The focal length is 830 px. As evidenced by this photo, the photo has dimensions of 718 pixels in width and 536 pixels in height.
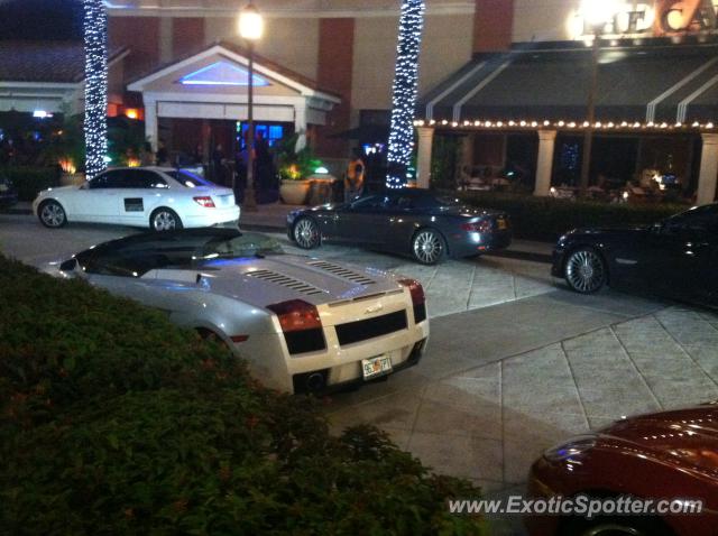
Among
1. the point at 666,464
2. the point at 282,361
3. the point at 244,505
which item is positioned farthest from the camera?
the point at 282,361

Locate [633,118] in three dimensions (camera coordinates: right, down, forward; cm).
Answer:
(675, -368, 2052)

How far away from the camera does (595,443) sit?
4000mm

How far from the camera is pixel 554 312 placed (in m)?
10.7

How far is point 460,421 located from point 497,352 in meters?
2.22

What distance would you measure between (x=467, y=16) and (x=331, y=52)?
507 centimetres

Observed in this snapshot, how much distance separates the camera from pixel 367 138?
27.0 m

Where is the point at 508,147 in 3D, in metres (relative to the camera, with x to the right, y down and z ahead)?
(4.84, -3.90, 26.95)

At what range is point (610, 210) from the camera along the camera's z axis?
16578mm

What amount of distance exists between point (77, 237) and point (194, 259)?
32.9 feet

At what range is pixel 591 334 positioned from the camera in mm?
9477

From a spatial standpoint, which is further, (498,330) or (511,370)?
(498,330)

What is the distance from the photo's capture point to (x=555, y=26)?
993 inches

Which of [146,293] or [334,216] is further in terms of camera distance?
[334,216]

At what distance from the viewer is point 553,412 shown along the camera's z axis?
679 centimetres

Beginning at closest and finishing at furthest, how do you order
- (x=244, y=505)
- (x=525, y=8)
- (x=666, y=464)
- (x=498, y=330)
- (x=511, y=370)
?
(x=244, y=505), (x=666, y=464), (x=511, y=370), (x=498, y=330), (x=525, y=8)

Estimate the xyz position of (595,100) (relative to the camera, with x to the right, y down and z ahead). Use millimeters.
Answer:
(6009, -4268, 21219)

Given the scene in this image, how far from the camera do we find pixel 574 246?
39.4 feet

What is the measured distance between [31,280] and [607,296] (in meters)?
8.38

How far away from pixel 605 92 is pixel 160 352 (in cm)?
1962

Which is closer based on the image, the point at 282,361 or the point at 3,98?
the point at 282,361

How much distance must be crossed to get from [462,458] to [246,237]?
3.73 meters

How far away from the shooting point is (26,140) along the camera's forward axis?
28.5 metres
